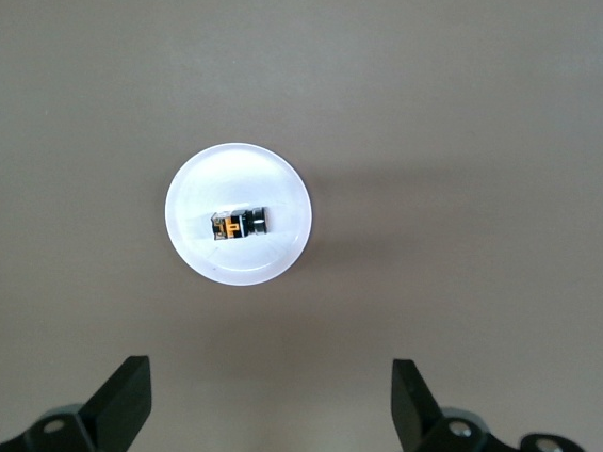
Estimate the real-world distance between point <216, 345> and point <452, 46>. The estimated distance from point <452, 46> to point <216, 345> is 499 millimeters.
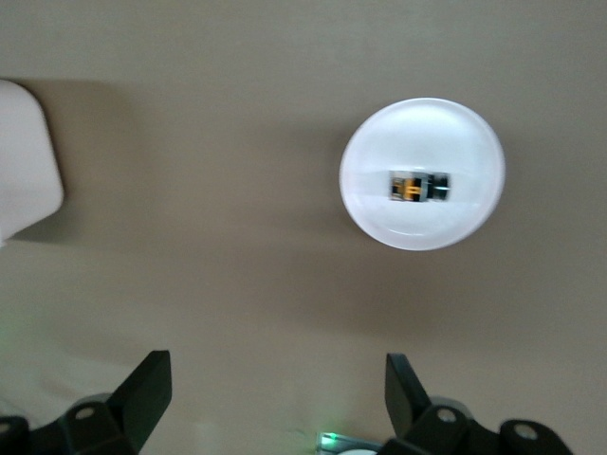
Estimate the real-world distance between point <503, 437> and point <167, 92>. The estimated distance from point <167, 92> to point <503, 437> is 503 millimeters.
